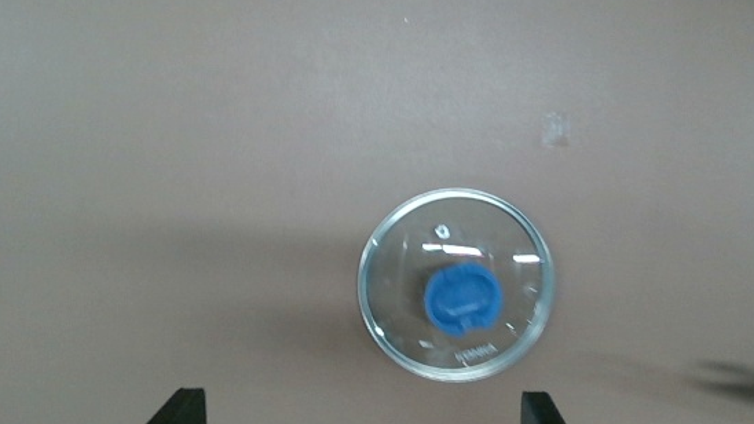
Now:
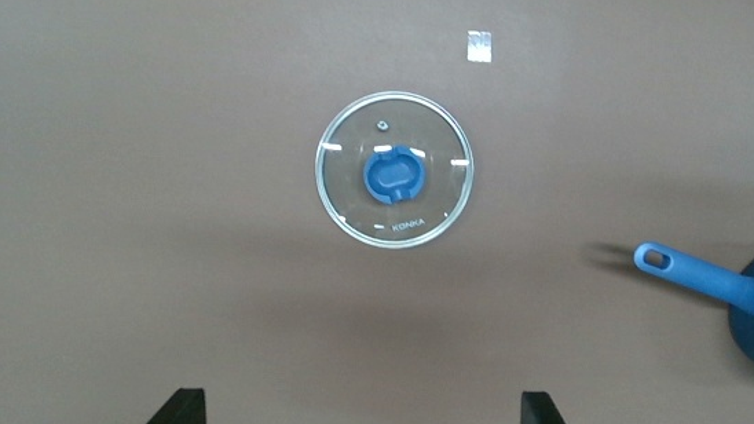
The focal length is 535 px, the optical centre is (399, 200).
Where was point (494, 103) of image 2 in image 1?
[575, 198]
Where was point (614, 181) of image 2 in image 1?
[720, 286]
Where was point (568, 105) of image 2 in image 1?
[664, 197]
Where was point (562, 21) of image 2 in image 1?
[654, 97]
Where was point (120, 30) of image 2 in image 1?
[111, 121]
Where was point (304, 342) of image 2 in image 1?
out of view
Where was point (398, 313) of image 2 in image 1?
out of view
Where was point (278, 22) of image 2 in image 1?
[309, 107]
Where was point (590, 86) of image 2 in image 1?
[690, 173]
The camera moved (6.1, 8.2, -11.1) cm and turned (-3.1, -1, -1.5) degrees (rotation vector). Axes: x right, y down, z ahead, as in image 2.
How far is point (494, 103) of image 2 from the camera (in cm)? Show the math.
In image 1: (575, 198)
Lens distortion: small
With the camera's turn undone = (575, 198) rotated by (3.1, 1, 1.5) degrees = (586, 174)
Disparity in x = 586 - 494 = 92 px
Pixels from centre = 586 - 399 = 187 px
Depth = (focal length * move right - pixels from centre * move ahead) / disparity = (535 * 6.1 - 187 * (-11.1)) / 92 = (3263.5 - (-2075.7)) / 92 = 5339.2 / 92 = 58.0 cm
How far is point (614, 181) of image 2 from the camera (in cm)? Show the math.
In image 1: (720, 286)
Lens distortion: small
With the camera's turn undone = (720, 286) rotated by (3.1, 1, 1.5) degrees = (728, 266)
Disparity in x = 728 - 614 = 114 px
Pixels from centre = 728 - 399 = 329 px
Depth = (focal length * move right - pixels from centre * move ahead) / disparity = (535 * 6.1 - 329 * (-11.1)) / 114 = (3263.5 - (-3651.9)) / 114 = 6915.4 / 114 = 60.7 cm
